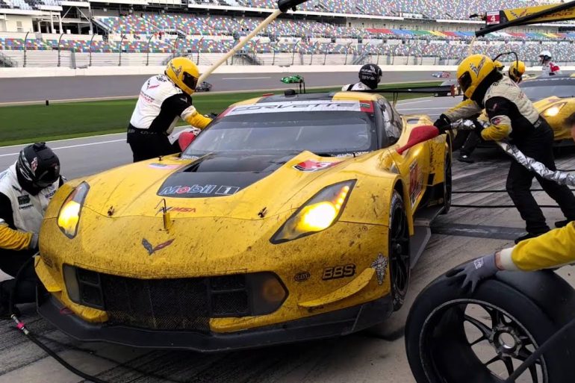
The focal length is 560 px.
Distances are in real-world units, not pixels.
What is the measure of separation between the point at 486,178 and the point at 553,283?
580cm

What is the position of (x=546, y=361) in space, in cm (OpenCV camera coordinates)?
(93, 61, 201)

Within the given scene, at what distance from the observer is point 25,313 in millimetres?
3783

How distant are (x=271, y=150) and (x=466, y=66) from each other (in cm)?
203

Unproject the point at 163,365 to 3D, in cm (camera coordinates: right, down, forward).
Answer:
(-65, 91, 293)

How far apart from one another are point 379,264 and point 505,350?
2.42ft

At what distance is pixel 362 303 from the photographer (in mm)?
2748

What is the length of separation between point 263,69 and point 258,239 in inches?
1728

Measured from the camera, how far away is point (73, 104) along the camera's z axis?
872 inches

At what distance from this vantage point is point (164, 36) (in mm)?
50469

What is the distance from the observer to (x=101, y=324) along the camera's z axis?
2.80 meters

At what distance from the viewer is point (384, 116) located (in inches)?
183

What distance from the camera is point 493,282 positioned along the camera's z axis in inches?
85.1

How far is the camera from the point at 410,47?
64.5 meters

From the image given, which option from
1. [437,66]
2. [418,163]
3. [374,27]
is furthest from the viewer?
[374,27]

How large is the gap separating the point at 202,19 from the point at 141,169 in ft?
204

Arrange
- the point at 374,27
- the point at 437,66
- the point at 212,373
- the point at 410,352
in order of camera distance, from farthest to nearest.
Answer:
the point at 374,27 → the point at 437,66 → the point at 212,373 → the point at 410,352

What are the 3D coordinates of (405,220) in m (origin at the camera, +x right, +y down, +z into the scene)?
(0.72, 0.18, 3.46)

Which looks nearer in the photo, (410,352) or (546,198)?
(410,352)

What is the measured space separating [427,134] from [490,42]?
79051 mm

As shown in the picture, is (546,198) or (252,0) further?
(252,0)

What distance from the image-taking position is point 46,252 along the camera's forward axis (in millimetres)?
3133

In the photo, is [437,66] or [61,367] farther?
[437,66]
